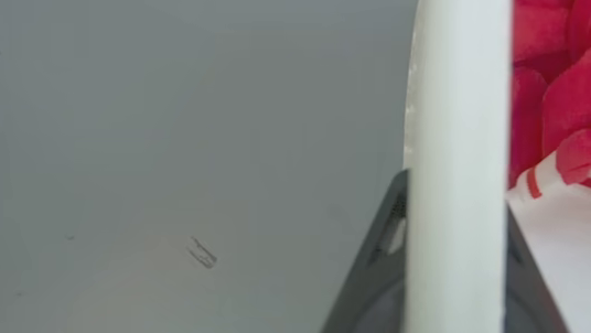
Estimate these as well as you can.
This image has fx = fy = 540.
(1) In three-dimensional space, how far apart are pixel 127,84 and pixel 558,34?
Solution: 21.1cm
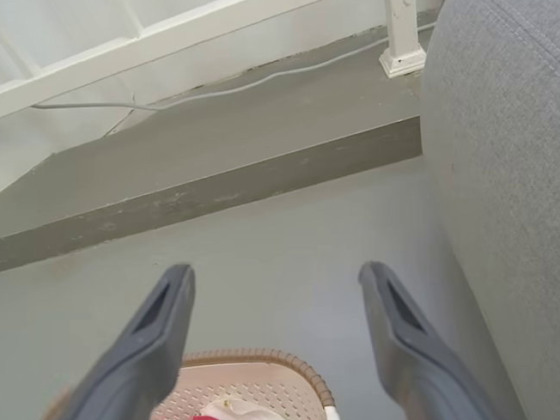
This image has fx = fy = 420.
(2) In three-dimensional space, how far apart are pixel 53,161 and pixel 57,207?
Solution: 18.7cm
